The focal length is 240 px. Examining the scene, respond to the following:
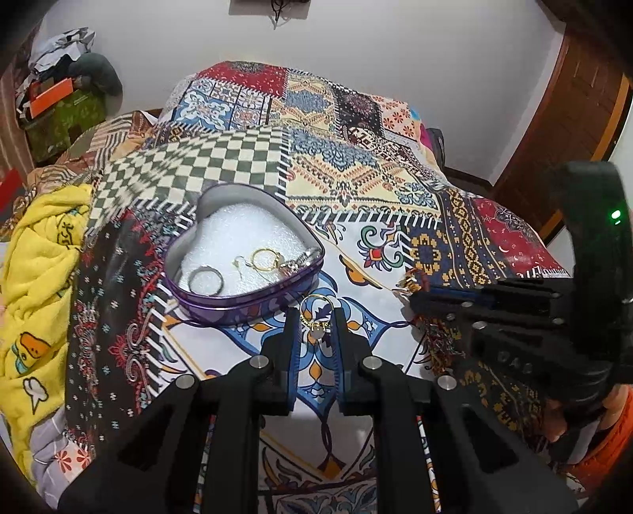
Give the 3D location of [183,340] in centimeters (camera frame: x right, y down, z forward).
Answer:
(-8.1, 5.2, 12.4)

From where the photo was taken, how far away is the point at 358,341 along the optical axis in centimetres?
9.4

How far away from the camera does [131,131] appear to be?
59.8 centimetres

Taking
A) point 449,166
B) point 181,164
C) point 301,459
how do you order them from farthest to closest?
1. point 449,166
2. point 181,164
3. point 301,459

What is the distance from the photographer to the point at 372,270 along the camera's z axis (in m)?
0.203

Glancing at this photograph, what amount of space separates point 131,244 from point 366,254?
0.205 m

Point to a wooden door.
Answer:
(574, 119)

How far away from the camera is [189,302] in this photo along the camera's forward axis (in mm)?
119

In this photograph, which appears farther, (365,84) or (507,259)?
(365,84)

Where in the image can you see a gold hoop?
(266, 260)

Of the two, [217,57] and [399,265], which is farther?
[217,57]

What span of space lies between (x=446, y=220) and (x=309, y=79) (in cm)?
61.5

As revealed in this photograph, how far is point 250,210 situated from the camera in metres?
0.179

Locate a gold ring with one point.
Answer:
[315,312]

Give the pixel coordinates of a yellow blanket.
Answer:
[36,277]

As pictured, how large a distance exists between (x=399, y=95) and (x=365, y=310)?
1561 millimetres

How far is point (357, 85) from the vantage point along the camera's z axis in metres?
1.178

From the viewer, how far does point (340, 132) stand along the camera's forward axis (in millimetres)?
533

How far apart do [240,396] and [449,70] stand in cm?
179.4

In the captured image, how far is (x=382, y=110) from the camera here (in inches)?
24.42

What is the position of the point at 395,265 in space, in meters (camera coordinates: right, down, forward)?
(0.071, 0.010, 0.214)

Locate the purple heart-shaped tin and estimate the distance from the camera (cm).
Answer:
(222,307), 12.3 cm

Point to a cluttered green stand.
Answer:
(67, 115)
